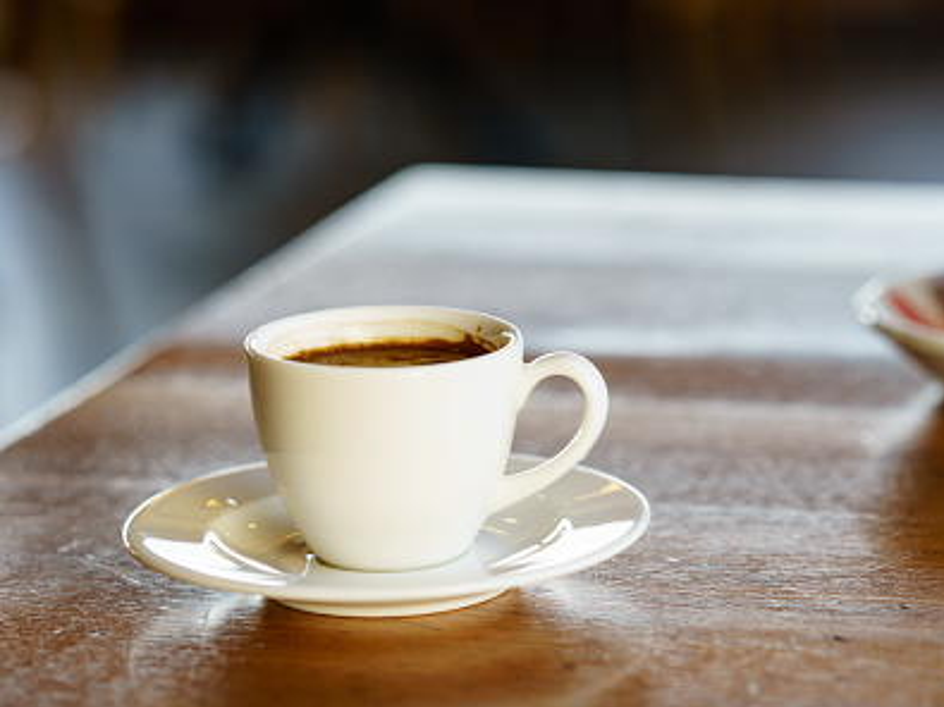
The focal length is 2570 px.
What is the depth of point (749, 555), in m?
0.616
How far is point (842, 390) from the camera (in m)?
0.773
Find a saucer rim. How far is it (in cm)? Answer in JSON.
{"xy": [390, 583], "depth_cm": 56.2}
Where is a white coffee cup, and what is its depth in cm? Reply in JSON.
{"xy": [402, 431], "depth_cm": 56.3}
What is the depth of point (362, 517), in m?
0.569
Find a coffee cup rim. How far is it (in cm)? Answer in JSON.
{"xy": [378, 330], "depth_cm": 60.7}
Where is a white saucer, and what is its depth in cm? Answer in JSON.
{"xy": [290, 576], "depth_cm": 57.1}
